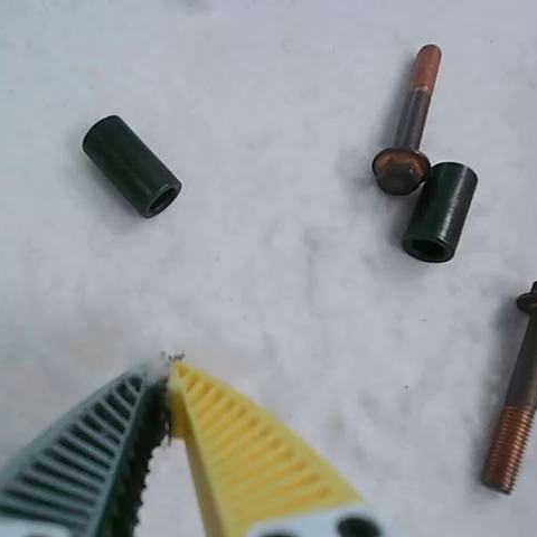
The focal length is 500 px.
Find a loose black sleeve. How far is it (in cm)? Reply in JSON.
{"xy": [132, 168], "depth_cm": 17.5}
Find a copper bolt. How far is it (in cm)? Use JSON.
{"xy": [412, 122], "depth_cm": 19.9}
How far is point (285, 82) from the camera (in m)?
0.214
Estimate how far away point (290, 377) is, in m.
0.171
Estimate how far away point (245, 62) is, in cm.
21.5
